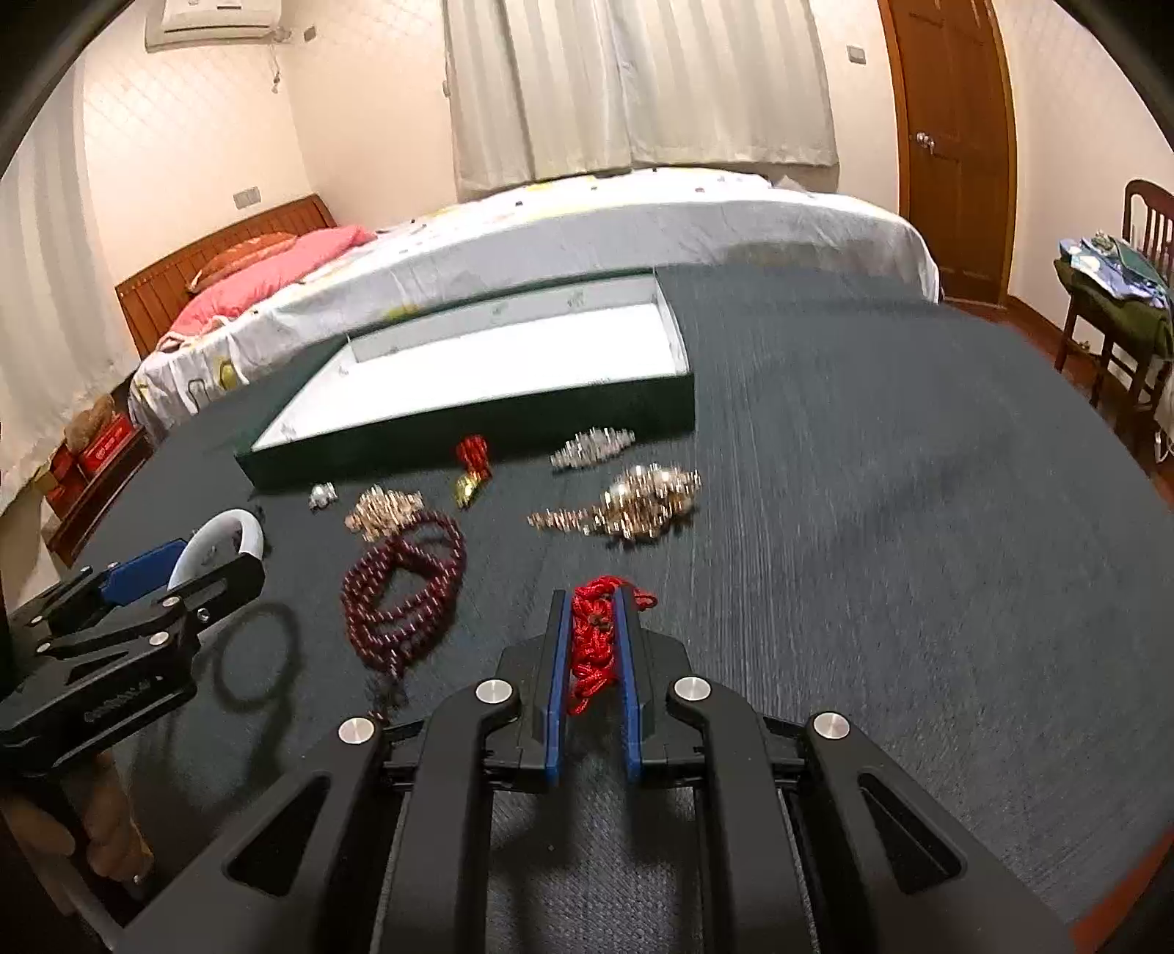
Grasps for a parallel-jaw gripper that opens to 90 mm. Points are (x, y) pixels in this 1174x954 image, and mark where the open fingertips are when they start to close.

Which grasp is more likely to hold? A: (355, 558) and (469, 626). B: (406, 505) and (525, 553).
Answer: A

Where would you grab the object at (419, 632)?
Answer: [[332, 645], [481, 526]]

